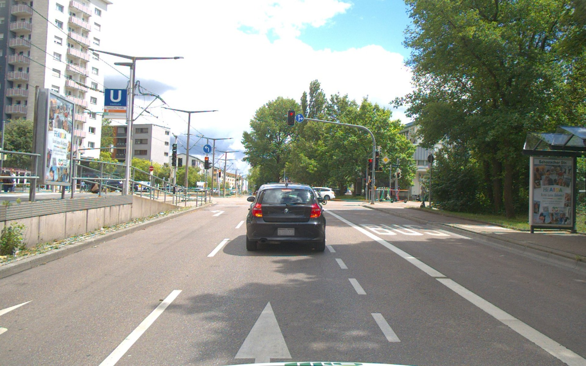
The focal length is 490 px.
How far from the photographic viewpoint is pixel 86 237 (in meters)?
11.4

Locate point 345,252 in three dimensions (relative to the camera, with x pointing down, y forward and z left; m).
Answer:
(1.46, 10.52, -1.02)

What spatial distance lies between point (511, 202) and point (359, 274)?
19.5 metres

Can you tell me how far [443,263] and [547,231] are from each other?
25.3 ft

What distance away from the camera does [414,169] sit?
62681mm

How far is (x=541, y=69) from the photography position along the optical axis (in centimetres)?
1859

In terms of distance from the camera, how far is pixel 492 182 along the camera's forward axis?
86.2 feet

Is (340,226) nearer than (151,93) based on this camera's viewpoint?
Yes

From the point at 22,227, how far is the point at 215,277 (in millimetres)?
3819

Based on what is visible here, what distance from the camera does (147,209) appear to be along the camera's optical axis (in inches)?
687

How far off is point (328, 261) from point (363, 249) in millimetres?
2078

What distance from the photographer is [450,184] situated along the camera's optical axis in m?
26.4

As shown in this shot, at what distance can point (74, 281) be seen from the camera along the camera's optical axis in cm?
722

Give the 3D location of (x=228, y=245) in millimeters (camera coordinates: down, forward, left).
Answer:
(1450, 11393, 1603)

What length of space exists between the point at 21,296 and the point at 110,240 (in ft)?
18.8

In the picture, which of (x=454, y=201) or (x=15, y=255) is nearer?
(x=15, y=255)

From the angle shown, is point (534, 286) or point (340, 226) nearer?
point (534, 286)

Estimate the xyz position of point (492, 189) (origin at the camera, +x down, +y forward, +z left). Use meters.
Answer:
(0.48, 26.37, -10.40)

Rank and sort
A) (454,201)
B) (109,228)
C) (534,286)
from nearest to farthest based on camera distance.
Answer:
(534,286) < (109,228) < (454,201)

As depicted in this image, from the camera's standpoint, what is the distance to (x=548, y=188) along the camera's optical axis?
14903 mm

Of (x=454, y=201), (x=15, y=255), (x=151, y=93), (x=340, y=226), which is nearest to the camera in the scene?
(x=15, y=255)

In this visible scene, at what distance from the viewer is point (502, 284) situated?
746 centimetres

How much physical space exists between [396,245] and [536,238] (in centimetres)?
382
